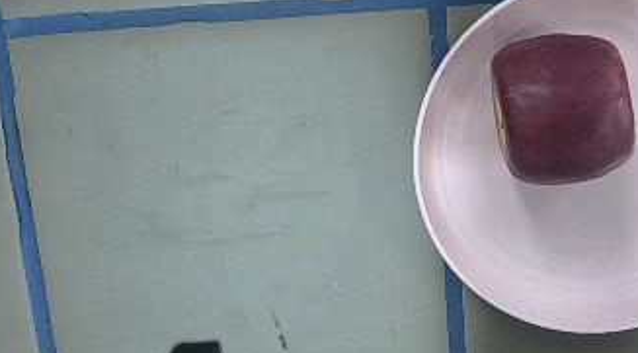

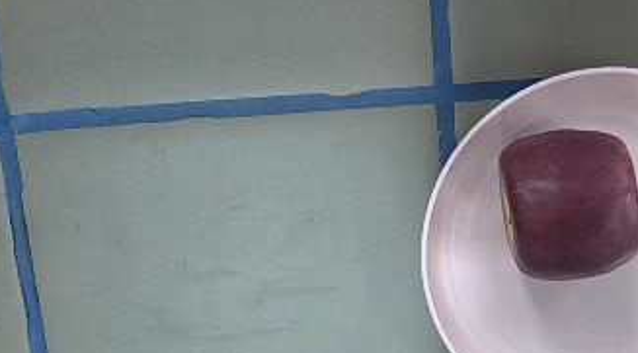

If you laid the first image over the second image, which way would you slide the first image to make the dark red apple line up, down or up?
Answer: Down.
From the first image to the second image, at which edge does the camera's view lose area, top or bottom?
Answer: Bottom.
